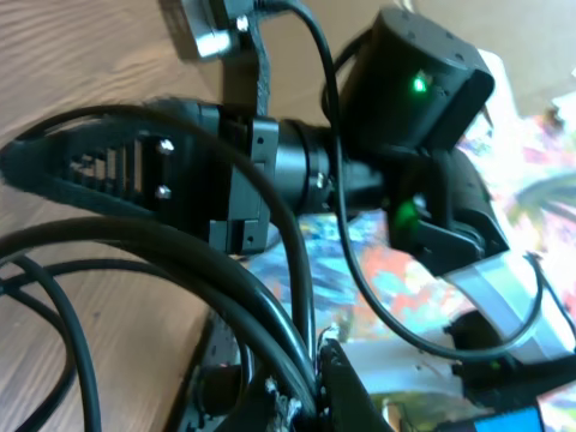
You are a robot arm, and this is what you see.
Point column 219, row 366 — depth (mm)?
580 millimetres, roughly.
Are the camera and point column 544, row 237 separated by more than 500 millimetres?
yes
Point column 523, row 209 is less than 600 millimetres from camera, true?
no
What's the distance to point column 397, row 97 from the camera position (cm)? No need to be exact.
The camera is 20 centimetres from point column 397, row 97.
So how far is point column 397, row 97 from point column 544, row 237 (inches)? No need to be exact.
That's roughly 40 inches.
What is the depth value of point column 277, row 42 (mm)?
Estimated at 831 millimetres.
